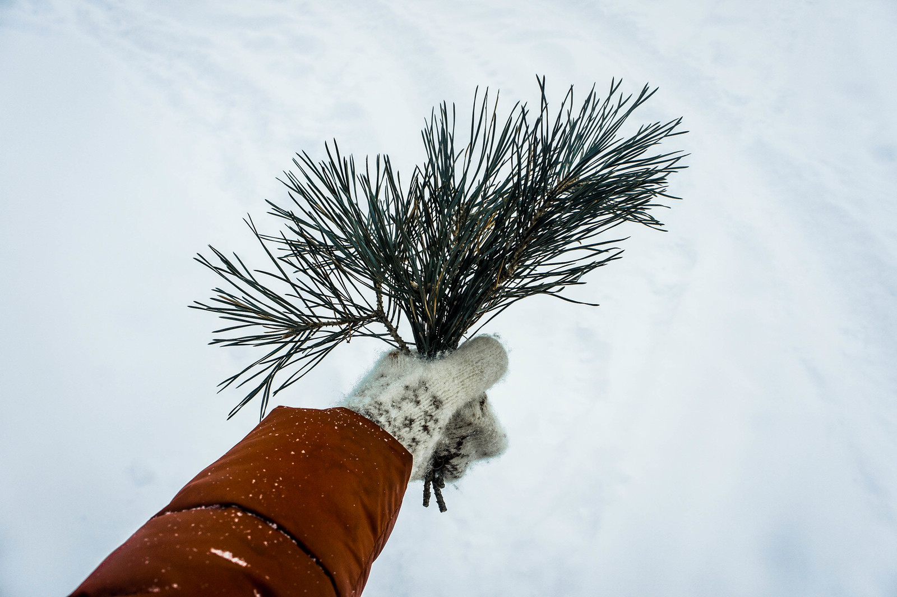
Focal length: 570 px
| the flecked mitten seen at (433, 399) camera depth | 420 mm. |
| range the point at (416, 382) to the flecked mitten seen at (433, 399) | 17 mm. |
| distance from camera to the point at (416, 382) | 420 mm. |
